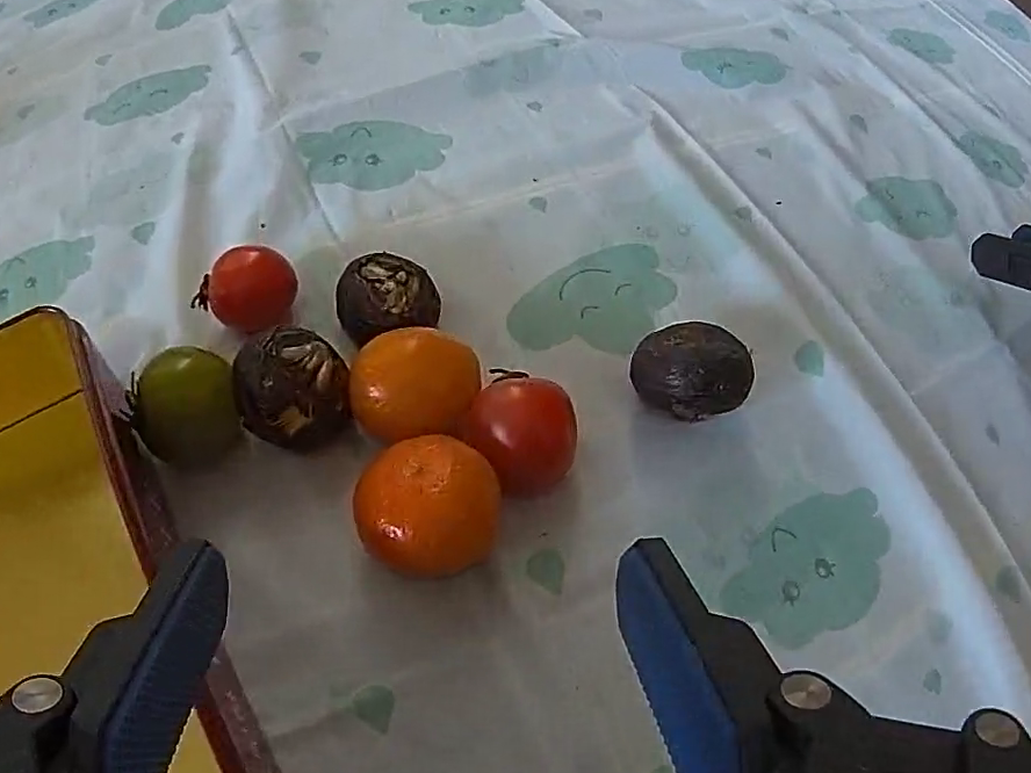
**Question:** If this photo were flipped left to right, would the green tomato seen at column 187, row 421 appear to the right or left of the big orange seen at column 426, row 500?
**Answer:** right

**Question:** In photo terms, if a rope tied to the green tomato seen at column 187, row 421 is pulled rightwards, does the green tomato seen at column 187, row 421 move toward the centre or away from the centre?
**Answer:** toward the centre

